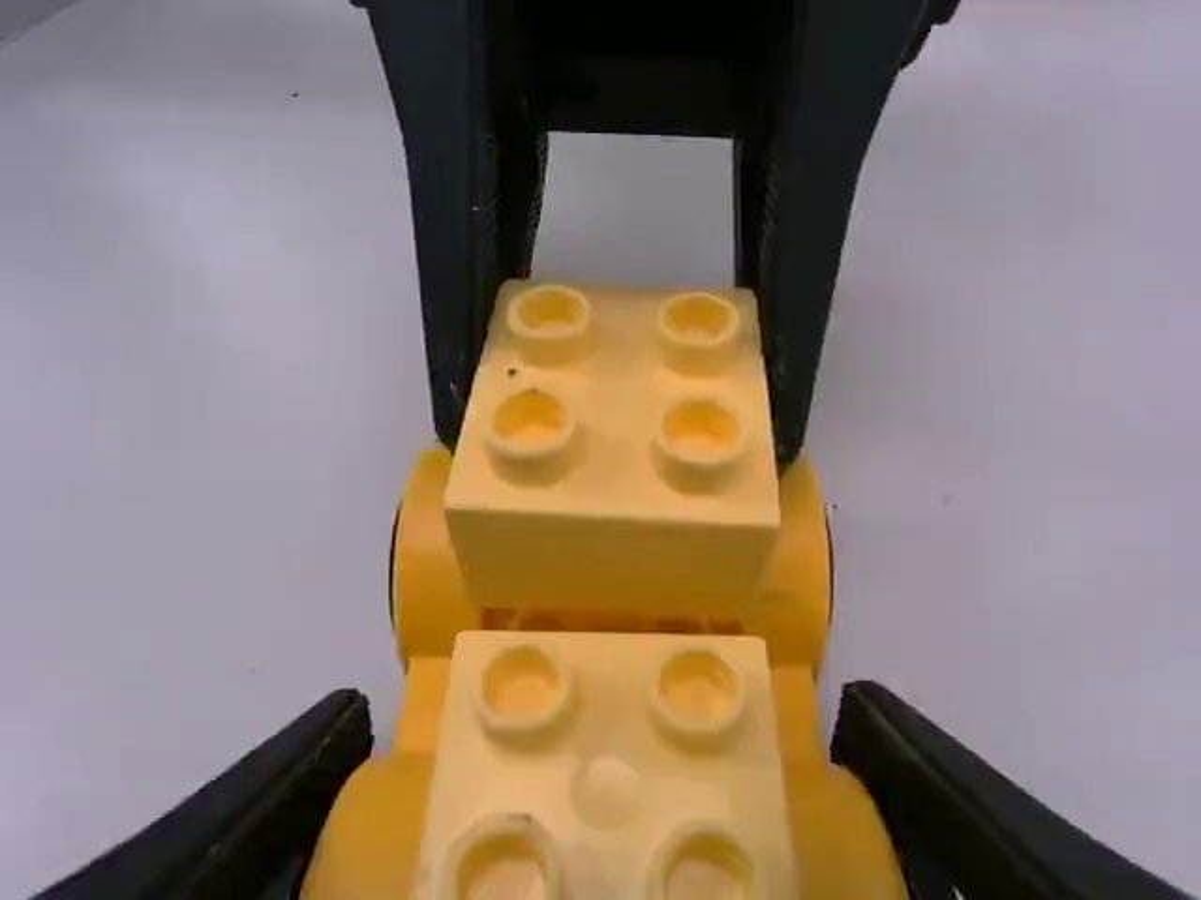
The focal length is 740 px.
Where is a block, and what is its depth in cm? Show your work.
Location: (607, 764)
Opposite edges: (436, 765), (781, 765)
Size in the image = 781 − 436 = 345 px
Physical size ≈ 3.1 cm
Distance from the camera = focal length × physical size ÷ size in the image = 740 × 3.1 ÷ 345 = 6.6 cm
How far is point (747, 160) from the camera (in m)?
0.12
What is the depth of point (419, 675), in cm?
8.9
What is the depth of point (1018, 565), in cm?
12.7
